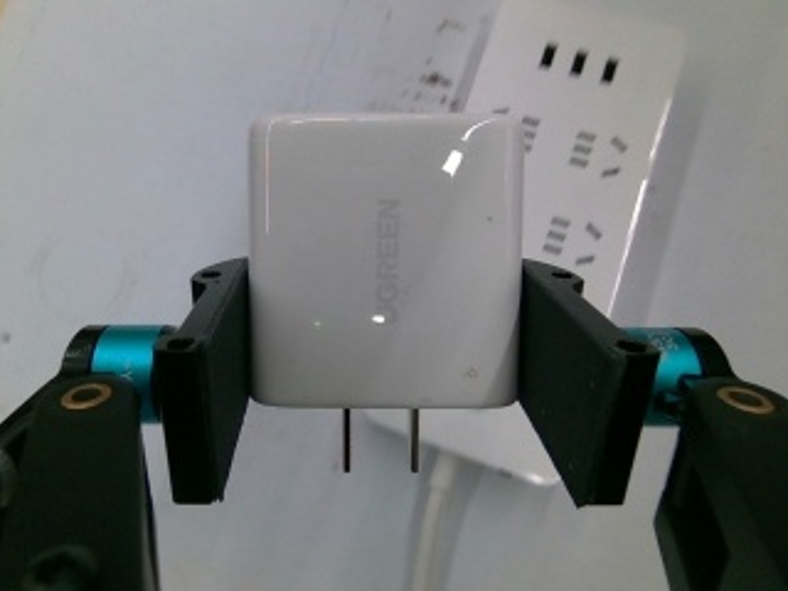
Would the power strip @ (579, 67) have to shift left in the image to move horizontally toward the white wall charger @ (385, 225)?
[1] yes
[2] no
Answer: 1
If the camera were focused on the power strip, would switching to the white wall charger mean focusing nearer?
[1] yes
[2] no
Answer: 1
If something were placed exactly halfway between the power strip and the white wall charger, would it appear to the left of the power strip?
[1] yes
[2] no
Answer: 1
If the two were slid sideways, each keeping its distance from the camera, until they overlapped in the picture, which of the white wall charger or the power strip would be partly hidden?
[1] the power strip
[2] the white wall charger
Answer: 1
